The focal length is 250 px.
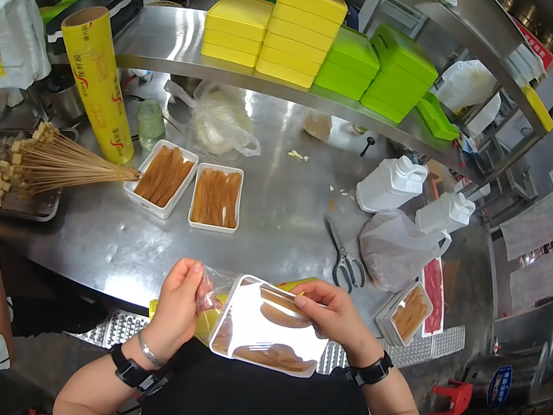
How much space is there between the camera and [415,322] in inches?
23.85

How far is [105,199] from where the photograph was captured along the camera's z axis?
0.53m

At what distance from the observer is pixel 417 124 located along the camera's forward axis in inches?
22.32

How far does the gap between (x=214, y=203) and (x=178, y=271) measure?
11.76 inches

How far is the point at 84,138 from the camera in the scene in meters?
0.64

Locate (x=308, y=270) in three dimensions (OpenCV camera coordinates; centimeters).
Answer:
(8.4, 15.9, 62.8)

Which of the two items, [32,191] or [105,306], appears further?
[105,306]

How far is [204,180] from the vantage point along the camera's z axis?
2.027 ft

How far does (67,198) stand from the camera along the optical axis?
486mm

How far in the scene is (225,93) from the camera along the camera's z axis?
64.4 cm

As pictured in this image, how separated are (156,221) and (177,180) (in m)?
0.11

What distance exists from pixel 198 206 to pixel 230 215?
0.08 meters

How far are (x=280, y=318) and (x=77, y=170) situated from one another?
0.52 meters

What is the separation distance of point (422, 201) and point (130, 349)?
1.00m

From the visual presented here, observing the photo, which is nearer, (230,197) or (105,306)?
(230,197)

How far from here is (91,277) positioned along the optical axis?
1.458ft

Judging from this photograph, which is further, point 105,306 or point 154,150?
point 105,306

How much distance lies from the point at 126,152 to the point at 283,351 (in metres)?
0.58

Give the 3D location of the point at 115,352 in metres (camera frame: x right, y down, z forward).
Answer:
(-0.199, 0.196, 0.240)

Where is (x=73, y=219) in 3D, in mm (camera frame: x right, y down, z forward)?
(-494, 37, 478)

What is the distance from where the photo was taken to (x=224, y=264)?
0.57 meters
